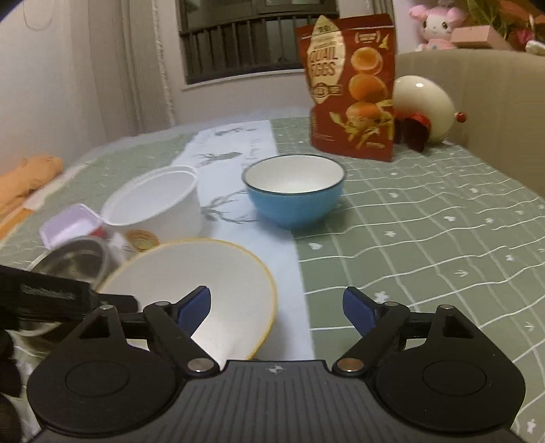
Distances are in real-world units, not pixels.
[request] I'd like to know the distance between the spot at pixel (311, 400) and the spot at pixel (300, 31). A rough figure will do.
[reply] Approximately 30 inches.
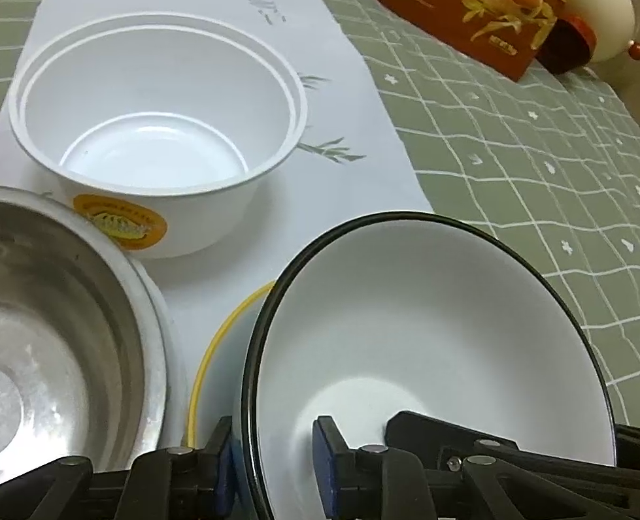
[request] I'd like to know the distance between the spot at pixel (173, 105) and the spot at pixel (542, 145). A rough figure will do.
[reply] Approximately 15 inches.
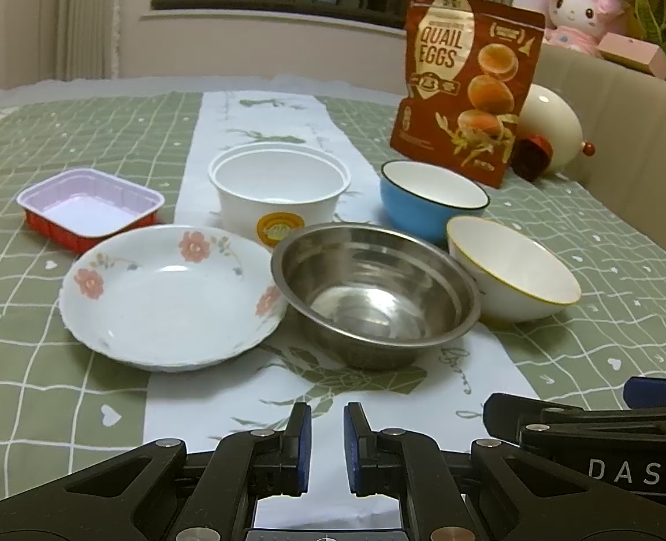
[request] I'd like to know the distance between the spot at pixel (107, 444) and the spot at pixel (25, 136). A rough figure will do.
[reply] Approximately 31 inches.
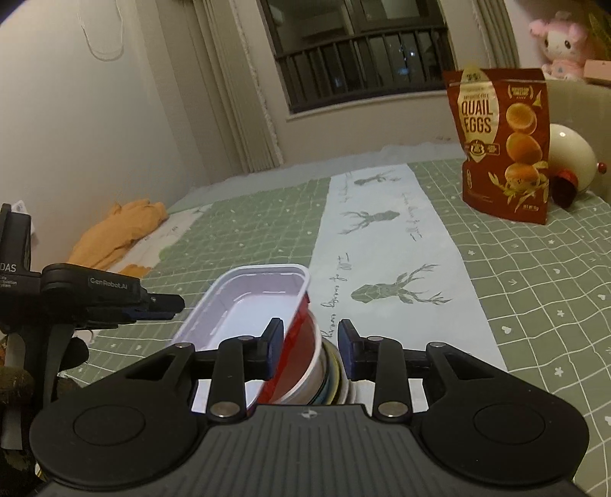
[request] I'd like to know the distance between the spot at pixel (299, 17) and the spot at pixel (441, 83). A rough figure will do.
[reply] Approximately 49 inches.
